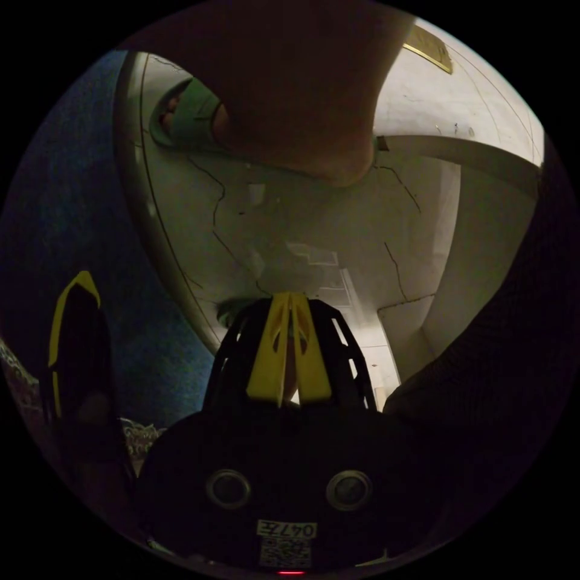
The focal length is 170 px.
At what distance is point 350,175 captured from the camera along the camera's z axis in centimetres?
22.6
